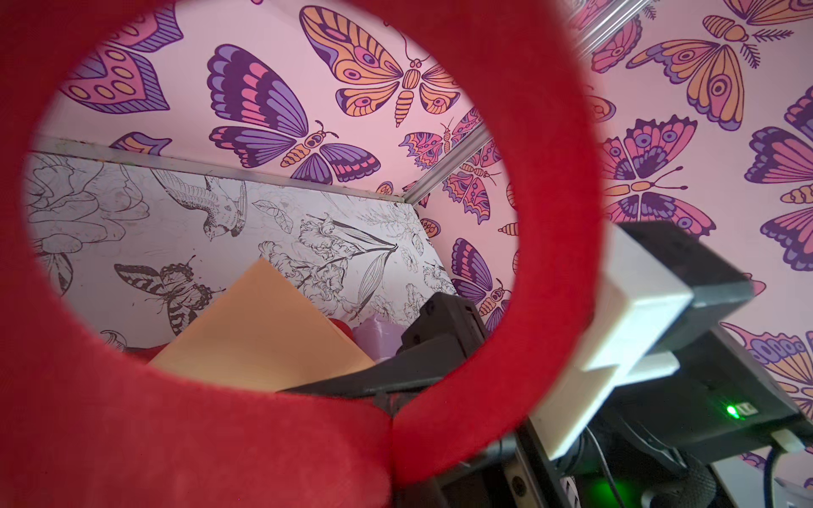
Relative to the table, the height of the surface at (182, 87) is 9 cm.
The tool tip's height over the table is 25 cm.
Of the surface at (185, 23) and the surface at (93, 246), the surface at (185, 23) is higher.
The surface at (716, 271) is 34 cm above the table.
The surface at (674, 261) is 33 cm above the table.
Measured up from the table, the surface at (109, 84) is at 6 cm.
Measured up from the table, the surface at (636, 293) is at 32 cm.
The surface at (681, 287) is 33 cm above the table.
